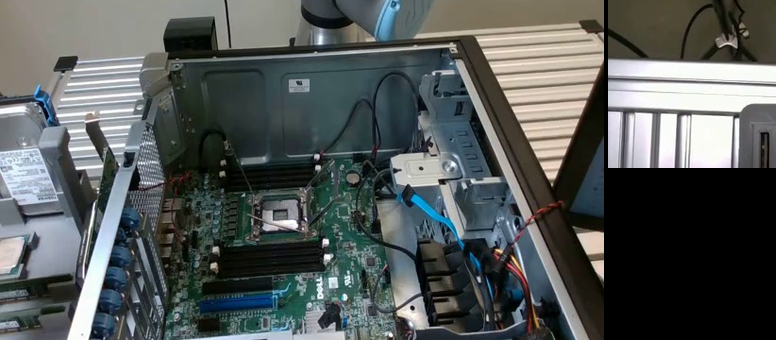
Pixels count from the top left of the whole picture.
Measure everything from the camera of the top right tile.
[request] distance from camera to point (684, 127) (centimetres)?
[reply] Approximately 24.0cm
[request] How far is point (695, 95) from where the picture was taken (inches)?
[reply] Approximately 9.5in
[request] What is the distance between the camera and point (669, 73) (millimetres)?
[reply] Approximately 248mm
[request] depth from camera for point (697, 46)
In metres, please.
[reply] Approximately 1.129m
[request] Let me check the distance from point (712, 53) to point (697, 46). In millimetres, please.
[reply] Approximately 359mm
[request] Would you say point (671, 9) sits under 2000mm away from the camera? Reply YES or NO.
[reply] YES
